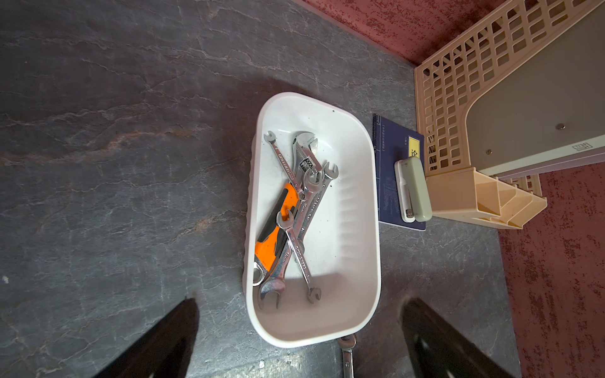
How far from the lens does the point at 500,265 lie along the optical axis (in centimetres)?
54.0

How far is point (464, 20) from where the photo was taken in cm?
43.1

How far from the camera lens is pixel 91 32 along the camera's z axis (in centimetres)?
22.0

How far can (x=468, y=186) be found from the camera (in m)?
0.36

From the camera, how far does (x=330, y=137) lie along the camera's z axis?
1.056 ft

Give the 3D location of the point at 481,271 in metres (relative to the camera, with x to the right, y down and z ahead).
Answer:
(0.427, 0.184, 0.496)

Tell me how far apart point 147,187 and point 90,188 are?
0.145 feet

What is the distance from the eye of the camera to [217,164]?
10.10 inches

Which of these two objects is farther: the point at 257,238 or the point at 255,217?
the point at 257,238

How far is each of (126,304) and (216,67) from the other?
0.874ft

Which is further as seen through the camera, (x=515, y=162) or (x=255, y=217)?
(x=515, y=162)

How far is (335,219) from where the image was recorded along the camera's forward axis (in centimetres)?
32.0

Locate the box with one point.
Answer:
[369,196]

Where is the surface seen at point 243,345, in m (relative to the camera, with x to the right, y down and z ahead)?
(-0.063, 0.166, 0.237)

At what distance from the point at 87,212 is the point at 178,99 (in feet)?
0.46

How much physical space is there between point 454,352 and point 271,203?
0.23 meters

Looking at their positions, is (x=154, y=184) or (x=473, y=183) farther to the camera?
(x=473, y=183)

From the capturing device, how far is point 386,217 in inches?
14.34
